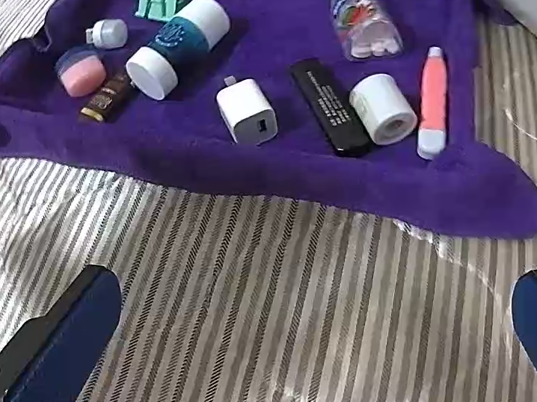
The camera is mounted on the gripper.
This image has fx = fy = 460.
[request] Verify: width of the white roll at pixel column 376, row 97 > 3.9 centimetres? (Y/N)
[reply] N
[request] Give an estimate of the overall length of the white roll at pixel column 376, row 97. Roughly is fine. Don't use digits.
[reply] Four centimetres
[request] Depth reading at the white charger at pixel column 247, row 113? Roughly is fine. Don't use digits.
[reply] Twenty-five centimetres
